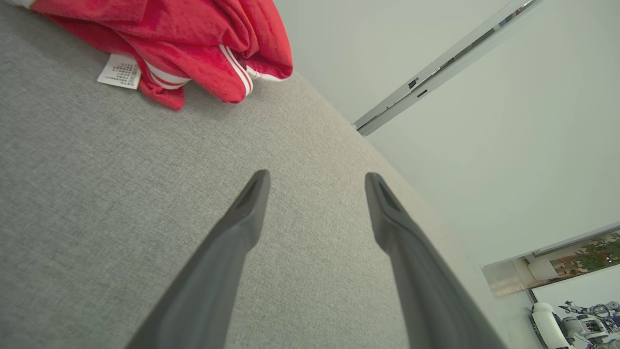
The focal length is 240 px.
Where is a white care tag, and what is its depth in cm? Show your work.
Position in the image: (121, 73)
Opposite edges: (104, 67), (140, 75)
Size in the image = √((140 - 104)² + (75 - 67)²) = 37 px
True size ≈ 2.7 cm
Distance = focal length × true size / size in the image = 240 × 2.7 / 37 = 17.5 cm
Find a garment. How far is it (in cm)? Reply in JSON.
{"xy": [214, 41], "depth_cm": 18.9}
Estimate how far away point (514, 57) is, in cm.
68.2
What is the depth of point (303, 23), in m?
0.706
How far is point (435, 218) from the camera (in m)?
0.556
